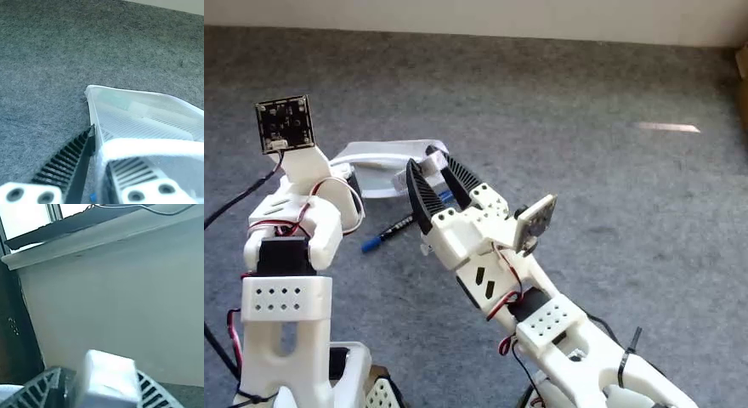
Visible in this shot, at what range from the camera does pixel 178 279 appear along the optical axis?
472 mm

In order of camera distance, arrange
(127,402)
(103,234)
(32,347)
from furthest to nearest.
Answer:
(32,347) → (103,234) → (127,402)

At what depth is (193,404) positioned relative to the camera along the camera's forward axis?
478 millimetres

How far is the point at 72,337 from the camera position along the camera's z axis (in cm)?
66.7

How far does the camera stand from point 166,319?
20.07 inches

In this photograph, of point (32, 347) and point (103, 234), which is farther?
point (32, 347)

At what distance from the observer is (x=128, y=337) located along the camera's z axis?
574 millimetres

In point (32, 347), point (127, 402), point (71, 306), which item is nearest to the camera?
point (127, 402)

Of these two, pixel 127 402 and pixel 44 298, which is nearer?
pixel 127 402

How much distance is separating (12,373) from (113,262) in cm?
35.4

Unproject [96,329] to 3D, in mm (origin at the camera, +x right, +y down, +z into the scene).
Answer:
(-10, 43, 615)

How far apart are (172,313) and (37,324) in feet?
1.082

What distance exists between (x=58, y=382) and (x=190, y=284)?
1.236 feet

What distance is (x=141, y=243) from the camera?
0.486 meters

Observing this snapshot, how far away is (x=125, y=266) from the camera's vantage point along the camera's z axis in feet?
1.705

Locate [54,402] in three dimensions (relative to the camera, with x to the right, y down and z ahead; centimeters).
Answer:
(-1.6, 3.2, 11.2)

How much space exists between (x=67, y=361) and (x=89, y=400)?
616mm

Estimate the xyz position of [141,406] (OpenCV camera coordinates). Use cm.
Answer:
(1.2, 3.1, 10.4)

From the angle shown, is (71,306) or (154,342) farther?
(71,306)

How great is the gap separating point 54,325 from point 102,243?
0.795 ft

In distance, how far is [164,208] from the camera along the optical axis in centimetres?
41.7

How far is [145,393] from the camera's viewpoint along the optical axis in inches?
4.35

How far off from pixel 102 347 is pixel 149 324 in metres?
0.124
